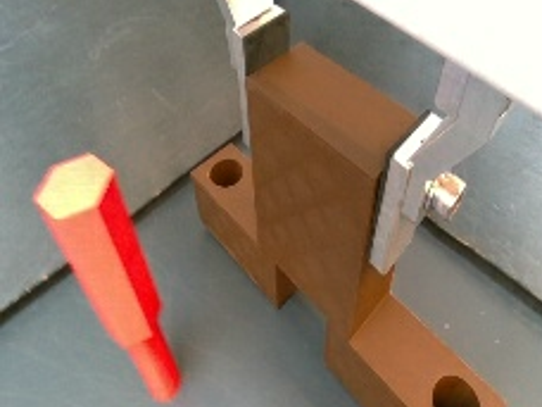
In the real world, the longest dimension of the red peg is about 10 cm.
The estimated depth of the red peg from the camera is 11 cm.
